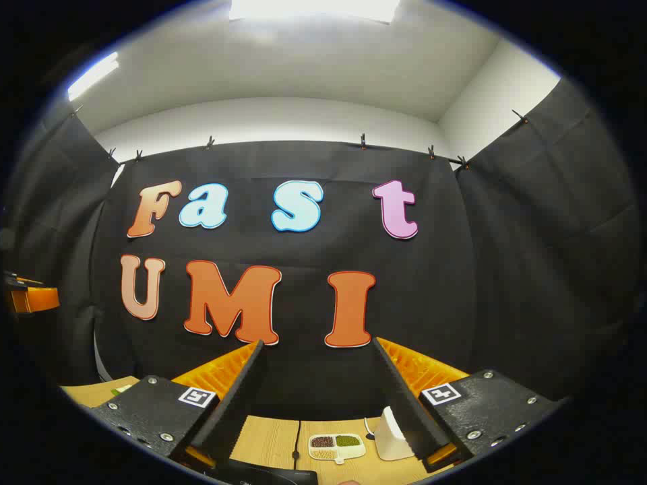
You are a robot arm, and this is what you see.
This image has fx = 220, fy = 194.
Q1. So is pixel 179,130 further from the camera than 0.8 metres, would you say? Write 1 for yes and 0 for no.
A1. 1

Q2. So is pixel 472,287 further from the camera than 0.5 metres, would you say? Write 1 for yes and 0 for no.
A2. 1

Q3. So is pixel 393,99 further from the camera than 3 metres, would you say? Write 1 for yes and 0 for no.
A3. 0

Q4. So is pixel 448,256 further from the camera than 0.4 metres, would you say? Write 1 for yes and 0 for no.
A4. 1

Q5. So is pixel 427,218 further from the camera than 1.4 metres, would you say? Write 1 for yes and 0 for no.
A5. 0

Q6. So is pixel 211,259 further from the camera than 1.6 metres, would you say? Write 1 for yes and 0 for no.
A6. 0

